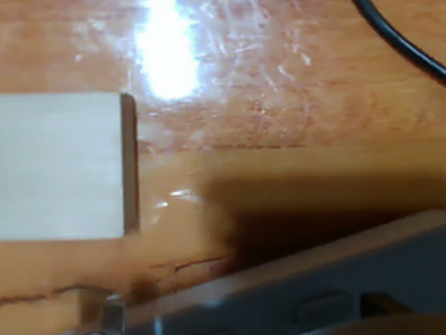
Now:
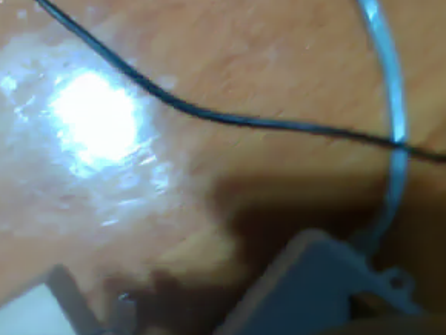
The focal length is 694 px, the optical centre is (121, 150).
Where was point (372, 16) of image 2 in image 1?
out of view
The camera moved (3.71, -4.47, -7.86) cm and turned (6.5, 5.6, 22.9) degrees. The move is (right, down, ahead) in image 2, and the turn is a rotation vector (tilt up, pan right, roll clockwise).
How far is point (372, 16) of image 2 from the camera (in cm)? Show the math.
Same point in image 1: out of view, so can't triangulate
Depth ~ 35.2 cm
